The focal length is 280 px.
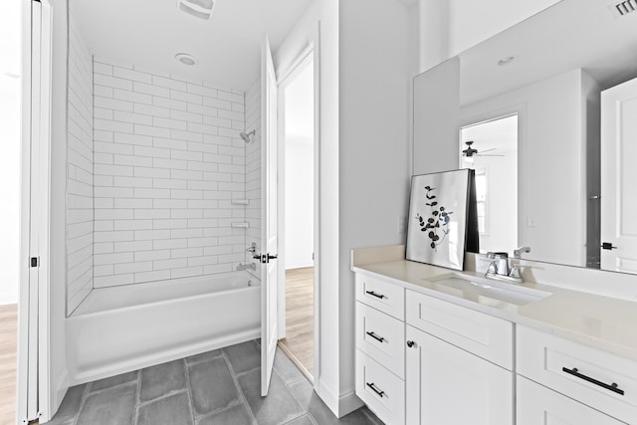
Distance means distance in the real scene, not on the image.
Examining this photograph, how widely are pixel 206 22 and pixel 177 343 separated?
8.44 feet

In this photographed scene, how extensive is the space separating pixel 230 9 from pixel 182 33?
21.9 inches

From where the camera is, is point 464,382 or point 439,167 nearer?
point 464,382

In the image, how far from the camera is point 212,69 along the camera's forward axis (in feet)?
9.41

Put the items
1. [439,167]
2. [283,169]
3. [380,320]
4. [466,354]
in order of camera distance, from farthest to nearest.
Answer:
1. [283,169]
2. [439,167]
3. [380,320]
4. [466,354]

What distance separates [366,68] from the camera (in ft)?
5.66

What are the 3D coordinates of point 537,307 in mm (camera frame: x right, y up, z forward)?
(774, -333, 983)

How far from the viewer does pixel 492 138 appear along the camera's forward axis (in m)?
1.52

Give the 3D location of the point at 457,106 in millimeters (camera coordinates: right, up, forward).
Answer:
(837, 636, 1682)

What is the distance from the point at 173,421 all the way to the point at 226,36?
9.05 ft

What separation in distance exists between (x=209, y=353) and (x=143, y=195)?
1722 mm

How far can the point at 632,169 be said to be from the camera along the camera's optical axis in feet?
3.47

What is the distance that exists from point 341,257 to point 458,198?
2.50ft

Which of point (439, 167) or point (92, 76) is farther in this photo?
point (92, 76)

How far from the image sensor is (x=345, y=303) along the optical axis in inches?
66.3

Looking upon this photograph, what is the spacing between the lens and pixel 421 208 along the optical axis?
5.96 feet

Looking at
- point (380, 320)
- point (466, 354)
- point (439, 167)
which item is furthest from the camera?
point (439, 167)

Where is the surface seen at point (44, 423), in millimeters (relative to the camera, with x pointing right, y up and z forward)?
(-1558, -1199, 1584)

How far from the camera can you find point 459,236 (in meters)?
1.60

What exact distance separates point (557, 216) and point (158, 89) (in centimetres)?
349

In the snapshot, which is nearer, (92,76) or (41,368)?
(41,368)

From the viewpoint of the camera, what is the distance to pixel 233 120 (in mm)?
3348

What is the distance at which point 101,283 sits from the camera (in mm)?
2701
